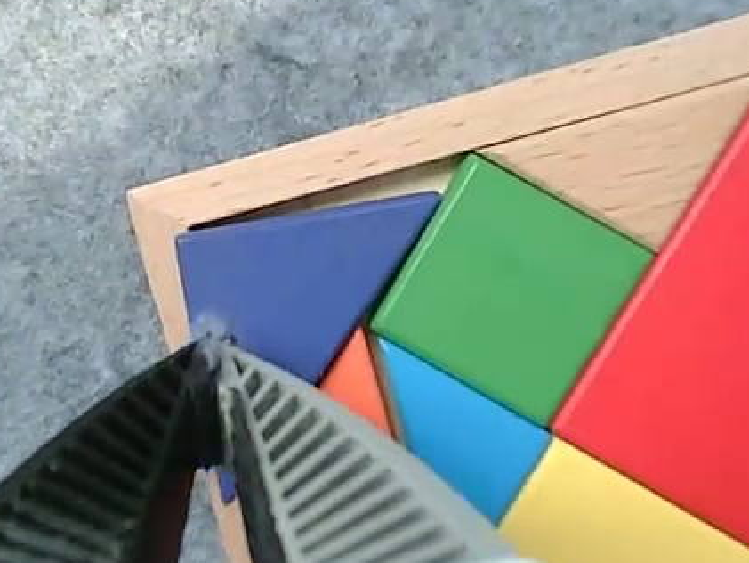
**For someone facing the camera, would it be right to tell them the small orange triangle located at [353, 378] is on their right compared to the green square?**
yes

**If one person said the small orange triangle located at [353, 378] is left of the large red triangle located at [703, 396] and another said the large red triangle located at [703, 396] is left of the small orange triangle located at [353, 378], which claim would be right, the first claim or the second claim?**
the first claim

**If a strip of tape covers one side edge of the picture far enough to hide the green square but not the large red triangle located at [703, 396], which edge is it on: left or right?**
left

